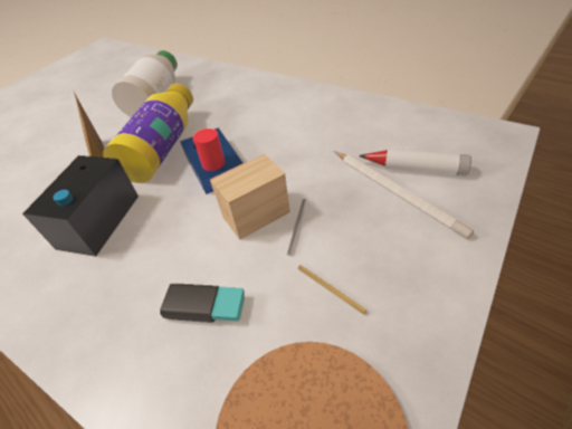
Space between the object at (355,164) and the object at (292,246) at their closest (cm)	6 cm
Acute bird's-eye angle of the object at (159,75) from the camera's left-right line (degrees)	79 deg
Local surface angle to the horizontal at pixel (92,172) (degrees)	1 deg
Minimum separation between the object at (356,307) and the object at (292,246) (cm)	1 cm
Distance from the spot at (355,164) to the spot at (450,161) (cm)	8 cm
